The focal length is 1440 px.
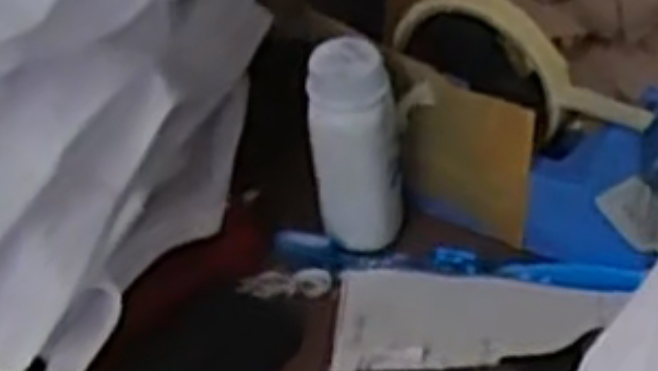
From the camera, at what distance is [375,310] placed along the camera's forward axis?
650 millimetres

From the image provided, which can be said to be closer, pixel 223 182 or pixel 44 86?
pixel 44 86

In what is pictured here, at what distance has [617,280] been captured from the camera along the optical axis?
651 millimetres

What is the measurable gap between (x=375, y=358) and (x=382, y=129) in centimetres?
10.1

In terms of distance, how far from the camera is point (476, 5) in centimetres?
63.6

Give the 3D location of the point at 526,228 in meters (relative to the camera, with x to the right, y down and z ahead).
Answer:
(0.092, 0.020, 0.671)

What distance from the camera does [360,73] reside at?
63.0 centimetres

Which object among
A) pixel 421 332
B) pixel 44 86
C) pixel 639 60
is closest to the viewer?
pixel 44 86

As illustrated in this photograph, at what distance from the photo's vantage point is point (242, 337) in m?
0.653

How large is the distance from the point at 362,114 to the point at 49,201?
0.147m

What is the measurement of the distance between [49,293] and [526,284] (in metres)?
0.222

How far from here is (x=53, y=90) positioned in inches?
21.41

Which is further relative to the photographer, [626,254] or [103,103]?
[626,254]

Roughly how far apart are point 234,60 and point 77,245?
5.06 inches

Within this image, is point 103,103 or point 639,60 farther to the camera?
point 639,60

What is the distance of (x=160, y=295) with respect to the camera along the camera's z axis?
0.643m

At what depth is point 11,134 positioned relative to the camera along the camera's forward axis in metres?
0.534

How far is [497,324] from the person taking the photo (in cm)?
64.2

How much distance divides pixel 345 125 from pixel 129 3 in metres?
0.127

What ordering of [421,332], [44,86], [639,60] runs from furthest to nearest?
[639,60], [421,332], [44,86]

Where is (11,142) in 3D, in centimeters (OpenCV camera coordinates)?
(-11.5, -1.5, 53.4)

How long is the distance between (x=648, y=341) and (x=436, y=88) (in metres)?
0.241

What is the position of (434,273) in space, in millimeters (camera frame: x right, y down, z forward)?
(49, 41, 668)
